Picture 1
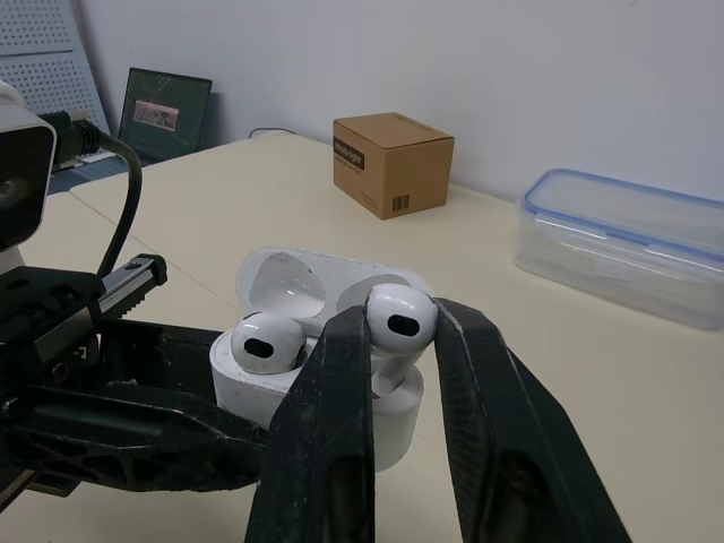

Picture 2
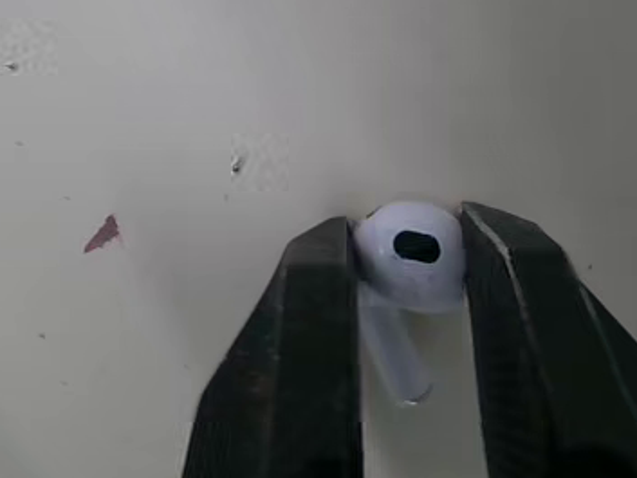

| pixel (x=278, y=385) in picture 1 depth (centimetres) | 9.9 |
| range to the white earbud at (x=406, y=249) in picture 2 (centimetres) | 9.7 |
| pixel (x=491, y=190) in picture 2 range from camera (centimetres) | 9.9 |
